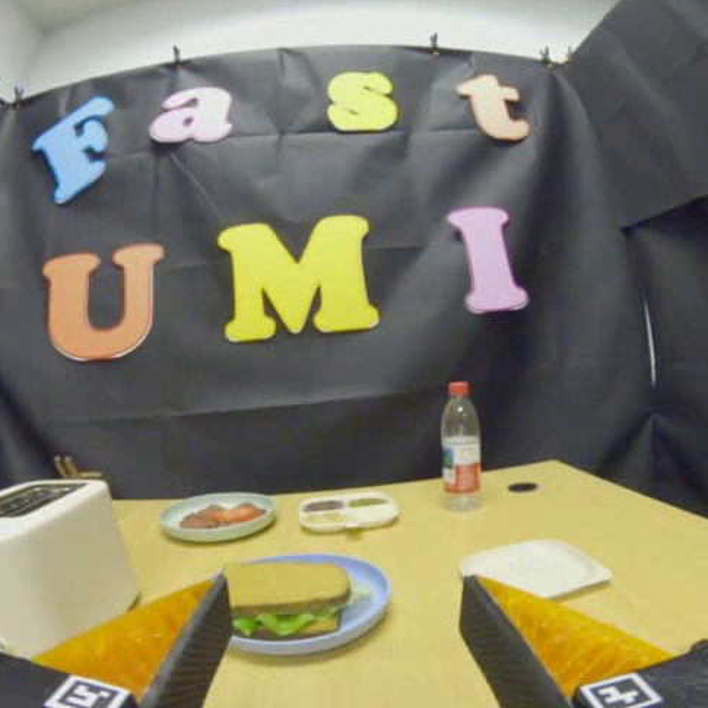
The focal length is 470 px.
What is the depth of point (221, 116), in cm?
103.8
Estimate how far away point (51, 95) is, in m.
0.946
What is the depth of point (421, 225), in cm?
111.0
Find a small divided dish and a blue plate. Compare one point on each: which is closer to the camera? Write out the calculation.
Small divided dish: at (348, 511), depth ≈ 74.0 cm
Blue plate: at (358, 618), depth ≈ 38.6 cm
Compare the depths: 38.6 < 74.0
Closer: blue plate
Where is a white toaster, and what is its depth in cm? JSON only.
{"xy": [31, 562], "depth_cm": 26.6}
